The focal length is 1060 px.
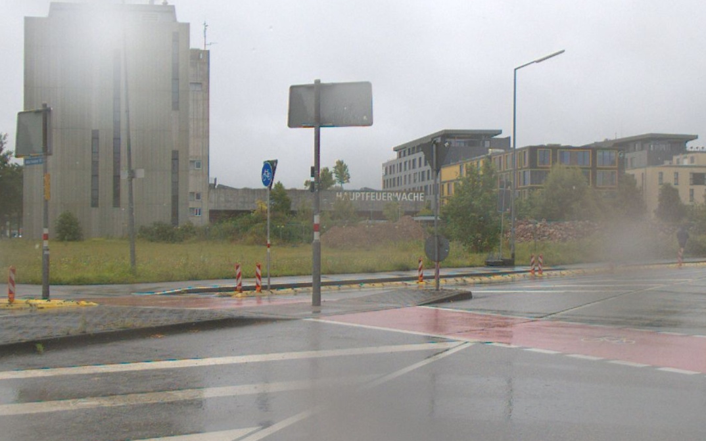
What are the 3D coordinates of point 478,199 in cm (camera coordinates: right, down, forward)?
(702, -113, 5910)

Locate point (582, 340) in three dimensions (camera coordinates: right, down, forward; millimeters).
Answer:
(3430, 1708, 15863)

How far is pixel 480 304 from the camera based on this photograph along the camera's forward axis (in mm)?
22832

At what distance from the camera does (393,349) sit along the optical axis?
47.1 ft

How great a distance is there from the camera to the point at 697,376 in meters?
12.4

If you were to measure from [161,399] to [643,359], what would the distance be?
22.4 feet

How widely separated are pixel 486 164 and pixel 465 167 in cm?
128

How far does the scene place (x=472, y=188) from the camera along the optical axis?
5954cm

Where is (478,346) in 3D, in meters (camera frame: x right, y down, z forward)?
(1.81, 1.73, 15.36)

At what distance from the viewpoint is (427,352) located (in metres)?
14.3

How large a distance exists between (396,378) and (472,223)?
154ft

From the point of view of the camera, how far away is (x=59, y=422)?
8.54 meters

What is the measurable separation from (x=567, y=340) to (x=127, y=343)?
6441 millimetres

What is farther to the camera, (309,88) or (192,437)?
(309,88)

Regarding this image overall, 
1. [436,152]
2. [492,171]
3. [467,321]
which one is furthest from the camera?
[492,171]

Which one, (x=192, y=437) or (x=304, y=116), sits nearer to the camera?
(x=192, y=437)

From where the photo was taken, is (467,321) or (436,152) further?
(436,152)

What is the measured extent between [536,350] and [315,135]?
7.58 meters

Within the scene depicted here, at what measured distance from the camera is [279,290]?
31.0 meters

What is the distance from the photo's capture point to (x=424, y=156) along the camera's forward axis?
24.4 meters

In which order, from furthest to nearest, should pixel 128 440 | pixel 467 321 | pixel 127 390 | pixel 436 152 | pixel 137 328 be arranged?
pixel 436 152
pixel 467 321
pixel 137 328
pixel 127 390
pixel 128 440

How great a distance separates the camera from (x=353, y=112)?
67.4 ft

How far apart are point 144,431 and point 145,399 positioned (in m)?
1.59
